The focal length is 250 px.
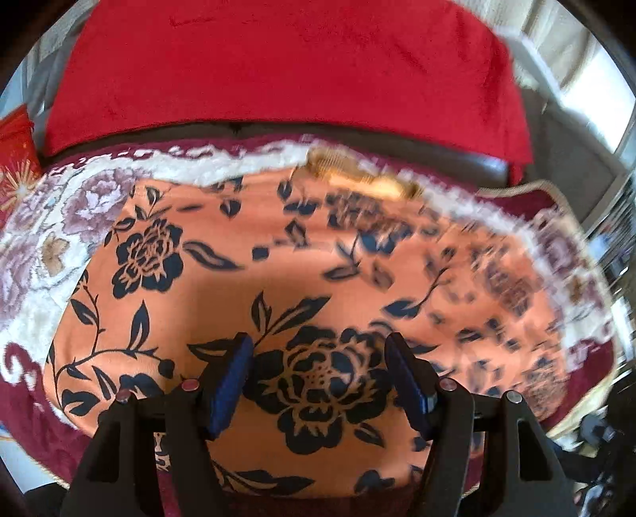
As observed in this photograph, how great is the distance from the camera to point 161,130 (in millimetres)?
323

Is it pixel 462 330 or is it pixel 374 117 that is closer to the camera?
pixel 462 330

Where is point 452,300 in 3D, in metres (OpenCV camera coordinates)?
(0.107, 0.023, 0.172)

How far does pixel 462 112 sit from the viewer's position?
0.383m

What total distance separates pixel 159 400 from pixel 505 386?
9.20 inches

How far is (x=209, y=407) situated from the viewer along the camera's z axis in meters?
0.065

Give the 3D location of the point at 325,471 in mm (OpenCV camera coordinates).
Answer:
(4, 102, 94)

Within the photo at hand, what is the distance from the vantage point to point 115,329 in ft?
0.380

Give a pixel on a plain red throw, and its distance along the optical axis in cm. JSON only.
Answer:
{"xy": [278, 68], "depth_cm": 31.9}

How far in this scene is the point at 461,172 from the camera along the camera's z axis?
17.33 inches

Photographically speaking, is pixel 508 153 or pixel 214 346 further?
pixel 508 153

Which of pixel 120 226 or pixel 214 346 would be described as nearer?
pixel 214 346

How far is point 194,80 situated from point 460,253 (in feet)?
1.635

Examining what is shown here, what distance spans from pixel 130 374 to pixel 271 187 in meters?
0.180

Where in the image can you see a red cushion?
(16, 159)

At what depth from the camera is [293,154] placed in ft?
0.937

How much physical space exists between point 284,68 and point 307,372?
46.1 centimetres

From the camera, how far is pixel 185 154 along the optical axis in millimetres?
284

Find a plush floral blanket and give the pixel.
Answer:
(36,255)

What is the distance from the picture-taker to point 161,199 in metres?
0.185
